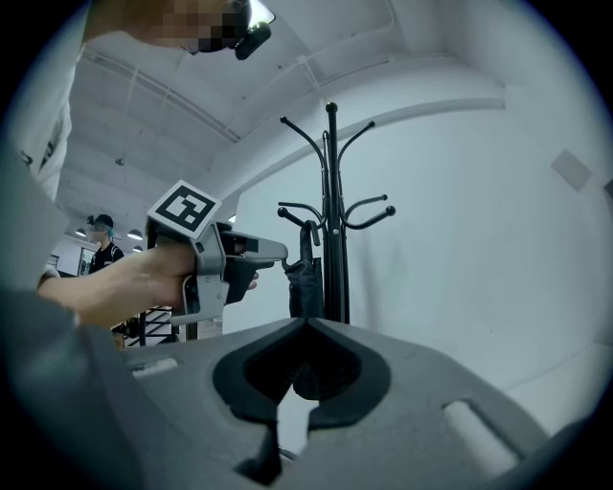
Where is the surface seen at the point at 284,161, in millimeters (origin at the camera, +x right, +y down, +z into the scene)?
(-177, -670, 1056)

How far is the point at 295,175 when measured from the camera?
38.36 inches

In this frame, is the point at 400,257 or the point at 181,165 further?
the point at 181,165

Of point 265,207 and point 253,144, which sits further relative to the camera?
point 253,144

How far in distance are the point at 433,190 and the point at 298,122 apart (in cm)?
136.6

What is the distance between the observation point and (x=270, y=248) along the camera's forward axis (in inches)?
8.12

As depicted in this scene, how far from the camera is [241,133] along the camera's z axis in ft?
6.293

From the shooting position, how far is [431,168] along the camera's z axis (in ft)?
1.609

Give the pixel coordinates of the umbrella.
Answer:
(307, 283)

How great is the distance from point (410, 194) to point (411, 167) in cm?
15.4

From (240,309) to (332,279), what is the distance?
920 mm

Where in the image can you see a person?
[100,245]

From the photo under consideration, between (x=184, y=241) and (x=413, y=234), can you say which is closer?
(x=184, y=241)

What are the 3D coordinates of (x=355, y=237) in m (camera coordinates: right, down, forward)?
(0.215, -0.031, 0.619)

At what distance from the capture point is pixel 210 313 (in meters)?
0.134

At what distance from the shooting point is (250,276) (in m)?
0.213

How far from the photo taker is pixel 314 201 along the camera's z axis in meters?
0.806

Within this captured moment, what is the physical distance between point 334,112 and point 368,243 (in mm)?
492

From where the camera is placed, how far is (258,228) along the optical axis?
1041mm
